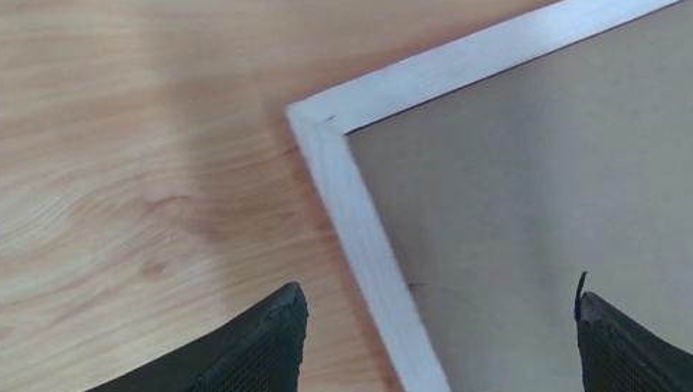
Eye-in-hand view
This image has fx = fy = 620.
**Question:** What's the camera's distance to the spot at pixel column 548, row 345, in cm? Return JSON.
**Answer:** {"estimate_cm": 21.7}

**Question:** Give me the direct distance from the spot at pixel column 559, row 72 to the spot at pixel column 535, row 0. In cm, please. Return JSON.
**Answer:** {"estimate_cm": 2.8}

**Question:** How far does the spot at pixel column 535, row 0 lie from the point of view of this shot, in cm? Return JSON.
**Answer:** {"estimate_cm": 21.3}

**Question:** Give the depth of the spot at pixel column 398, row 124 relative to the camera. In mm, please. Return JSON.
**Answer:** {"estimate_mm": 203}

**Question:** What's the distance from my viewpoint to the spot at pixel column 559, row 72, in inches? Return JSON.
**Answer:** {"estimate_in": 8.1}

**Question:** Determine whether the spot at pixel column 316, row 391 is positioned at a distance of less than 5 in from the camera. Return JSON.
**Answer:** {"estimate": false}

